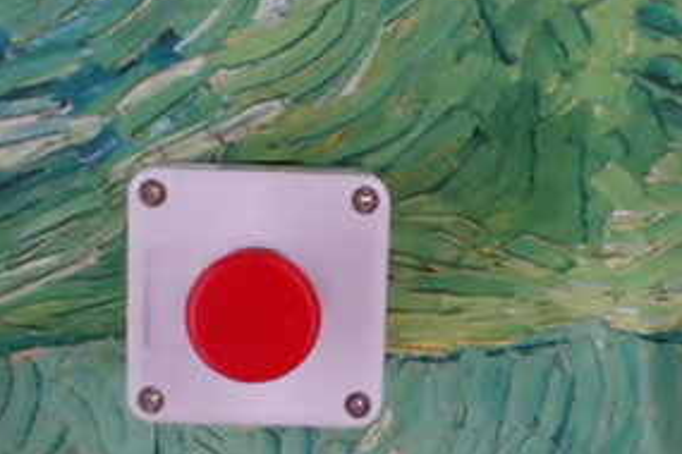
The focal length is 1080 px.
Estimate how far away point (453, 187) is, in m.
0.365
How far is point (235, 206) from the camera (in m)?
0.297
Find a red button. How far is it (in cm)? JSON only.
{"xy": [254, 304], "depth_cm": 27.7}
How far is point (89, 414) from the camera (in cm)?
37.5
